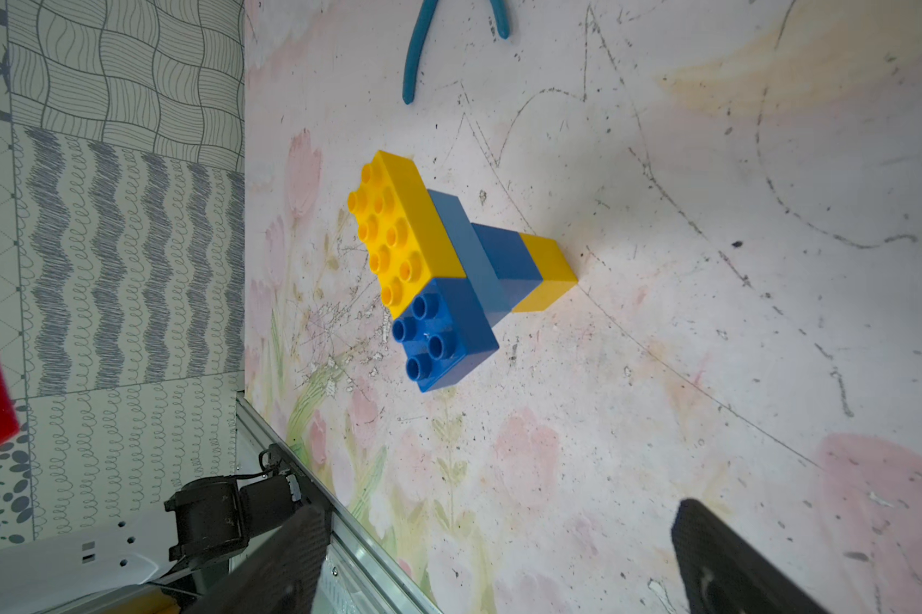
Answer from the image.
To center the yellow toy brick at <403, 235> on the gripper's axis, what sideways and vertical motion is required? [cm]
Left by 3.8 cm, then up by 4.9 cm

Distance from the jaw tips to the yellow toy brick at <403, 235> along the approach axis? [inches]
Roughly 3.2 in

